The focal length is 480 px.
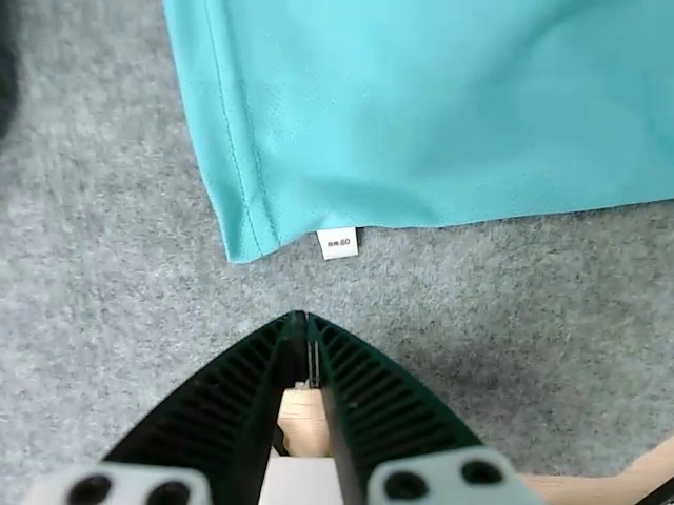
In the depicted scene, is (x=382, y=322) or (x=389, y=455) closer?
(x=389, y=455)

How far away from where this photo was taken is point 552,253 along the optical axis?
18.9 cm

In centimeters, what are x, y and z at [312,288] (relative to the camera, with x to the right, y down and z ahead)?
(-0.5, 1.7, 19.6)

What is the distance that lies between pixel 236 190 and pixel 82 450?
162mm

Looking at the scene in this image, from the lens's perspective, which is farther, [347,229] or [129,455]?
[347,229]

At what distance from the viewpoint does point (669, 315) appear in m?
0.199

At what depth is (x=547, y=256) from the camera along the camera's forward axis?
190 millimetres

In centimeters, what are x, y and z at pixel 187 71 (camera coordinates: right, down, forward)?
(-4.4, -5.7, 15.4)

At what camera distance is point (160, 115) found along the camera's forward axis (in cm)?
16.9

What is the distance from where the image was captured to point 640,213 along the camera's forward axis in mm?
182

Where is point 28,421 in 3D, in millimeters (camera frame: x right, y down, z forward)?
(-141, 83, 229)

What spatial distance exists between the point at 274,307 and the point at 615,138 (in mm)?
142

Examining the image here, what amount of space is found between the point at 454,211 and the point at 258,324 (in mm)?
92

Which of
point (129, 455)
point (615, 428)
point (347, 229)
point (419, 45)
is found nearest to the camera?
point (129, 455)

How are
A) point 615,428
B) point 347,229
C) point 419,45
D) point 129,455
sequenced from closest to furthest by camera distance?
point 129,455, point 419,45, point 347,229, point 615,428

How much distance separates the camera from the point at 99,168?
177 mm

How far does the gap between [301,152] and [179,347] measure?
0.102 m

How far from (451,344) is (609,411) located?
0.274ft

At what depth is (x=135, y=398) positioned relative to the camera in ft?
0.720

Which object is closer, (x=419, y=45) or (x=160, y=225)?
(x=419, y=45)

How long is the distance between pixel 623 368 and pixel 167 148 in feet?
0.692

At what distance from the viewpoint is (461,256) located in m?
0.190

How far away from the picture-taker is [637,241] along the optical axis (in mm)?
187
